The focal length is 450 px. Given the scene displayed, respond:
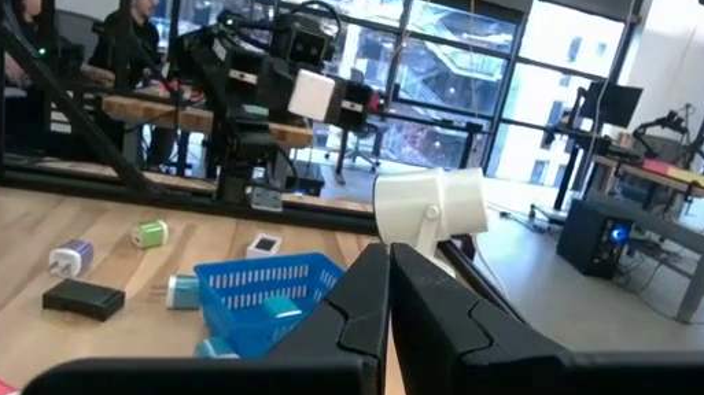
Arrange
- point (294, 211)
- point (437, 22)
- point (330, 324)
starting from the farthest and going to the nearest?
point (437, 22)
point (294, 211)
point (330, 324)

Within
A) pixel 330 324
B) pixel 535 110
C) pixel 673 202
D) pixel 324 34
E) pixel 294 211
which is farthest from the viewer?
pixel 535 110

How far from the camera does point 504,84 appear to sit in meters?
4.329

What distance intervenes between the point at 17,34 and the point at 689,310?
3394 mm

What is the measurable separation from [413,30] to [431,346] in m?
4.384

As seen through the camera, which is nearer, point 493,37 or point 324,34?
point 324,34

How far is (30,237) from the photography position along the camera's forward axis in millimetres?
537

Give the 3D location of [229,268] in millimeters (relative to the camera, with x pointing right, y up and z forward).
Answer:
(-126, -73, 461)

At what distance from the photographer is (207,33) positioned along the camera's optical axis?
77.8 centimetres

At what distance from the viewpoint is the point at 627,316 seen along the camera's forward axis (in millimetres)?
2615

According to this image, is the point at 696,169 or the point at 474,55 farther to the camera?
the point at 474,55

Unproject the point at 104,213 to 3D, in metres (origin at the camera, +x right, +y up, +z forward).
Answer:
(-0.362, -0.023, 0.651)

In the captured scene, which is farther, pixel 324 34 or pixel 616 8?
pixel 616 8

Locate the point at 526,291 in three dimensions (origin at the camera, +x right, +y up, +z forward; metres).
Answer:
(1.045, -0.562, 2.665)

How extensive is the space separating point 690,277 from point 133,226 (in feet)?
10.547

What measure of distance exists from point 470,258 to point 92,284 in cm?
54.8

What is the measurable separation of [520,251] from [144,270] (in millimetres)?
3213

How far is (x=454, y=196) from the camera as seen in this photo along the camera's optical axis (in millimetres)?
611

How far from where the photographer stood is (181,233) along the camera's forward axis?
0.637 m

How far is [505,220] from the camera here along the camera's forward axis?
160.09 inches

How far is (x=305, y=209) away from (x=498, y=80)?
4.038 meters

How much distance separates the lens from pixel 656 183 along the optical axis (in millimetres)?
3208

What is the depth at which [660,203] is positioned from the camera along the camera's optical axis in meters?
3.332
